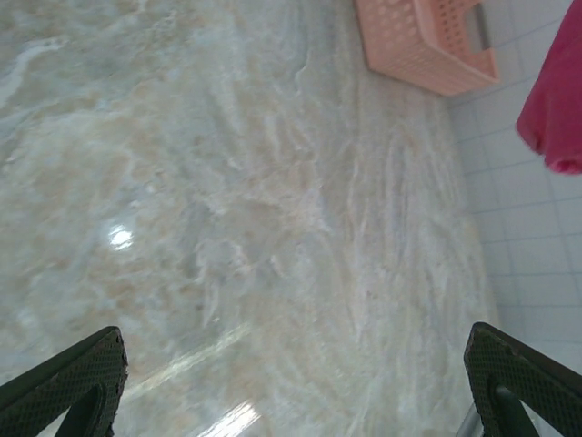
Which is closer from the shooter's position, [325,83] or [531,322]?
[325,83]

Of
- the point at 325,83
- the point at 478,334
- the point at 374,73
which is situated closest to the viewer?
the point at 478,334

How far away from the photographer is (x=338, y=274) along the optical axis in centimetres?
36.2

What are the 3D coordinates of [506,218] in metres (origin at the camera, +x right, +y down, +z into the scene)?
(0.407, -0.005, 0.662)

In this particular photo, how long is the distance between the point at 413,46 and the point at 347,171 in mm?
170

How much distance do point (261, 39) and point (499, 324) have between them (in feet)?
2.12

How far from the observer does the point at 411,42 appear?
0.41 m

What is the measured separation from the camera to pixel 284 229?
31.9 cm

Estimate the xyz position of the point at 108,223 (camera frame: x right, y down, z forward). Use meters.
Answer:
(-0.112, 0.001, 0.218)

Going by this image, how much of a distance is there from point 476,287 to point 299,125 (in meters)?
0.46

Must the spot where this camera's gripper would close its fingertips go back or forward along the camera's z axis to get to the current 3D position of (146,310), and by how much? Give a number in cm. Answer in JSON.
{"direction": "forward", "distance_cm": 13.1}

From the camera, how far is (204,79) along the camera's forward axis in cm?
28.4

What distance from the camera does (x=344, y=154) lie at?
0.40 meters

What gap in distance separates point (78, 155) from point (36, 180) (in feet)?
0.09

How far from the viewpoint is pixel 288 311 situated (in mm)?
308

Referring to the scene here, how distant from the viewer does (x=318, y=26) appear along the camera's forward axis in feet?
1.32

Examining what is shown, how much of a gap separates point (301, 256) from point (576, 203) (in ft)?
1.78

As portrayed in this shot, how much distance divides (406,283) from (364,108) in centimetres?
22.6

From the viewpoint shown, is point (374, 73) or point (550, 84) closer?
point (550, 84)

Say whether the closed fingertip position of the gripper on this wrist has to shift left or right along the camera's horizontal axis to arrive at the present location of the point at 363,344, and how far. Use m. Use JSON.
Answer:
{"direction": "right", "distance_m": 0.075}

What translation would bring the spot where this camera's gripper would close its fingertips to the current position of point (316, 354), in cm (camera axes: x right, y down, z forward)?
(2.3, 8.8, 22.8)

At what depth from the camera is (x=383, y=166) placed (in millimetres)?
453

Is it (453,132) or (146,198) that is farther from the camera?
(453,132)

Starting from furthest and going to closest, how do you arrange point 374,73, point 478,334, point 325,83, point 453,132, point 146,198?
1. point 453,132
2. point 374,73
3. point 325,83
4. point 146,198
5. point 478,334

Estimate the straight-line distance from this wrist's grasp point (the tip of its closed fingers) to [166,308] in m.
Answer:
0.16

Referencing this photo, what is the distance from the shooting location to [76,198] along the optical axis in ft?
0.68

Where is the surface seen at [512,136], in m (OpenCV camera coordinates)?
(0.397, -0.153, 0.630)
